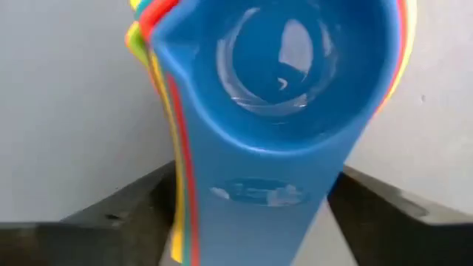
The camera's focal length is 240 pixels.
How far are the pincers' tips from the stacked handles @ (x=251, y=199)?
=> 3 cm
